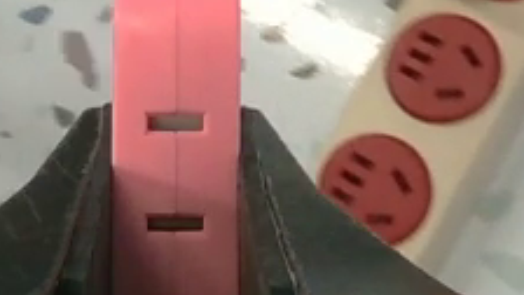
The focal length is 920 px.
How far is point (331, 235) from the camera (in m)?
0.091
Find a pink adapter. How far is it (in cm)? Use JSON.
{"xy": [174, 207], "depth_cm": 11.3}
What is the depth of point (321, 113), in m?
0.338
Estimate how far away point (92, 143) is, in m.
0.121
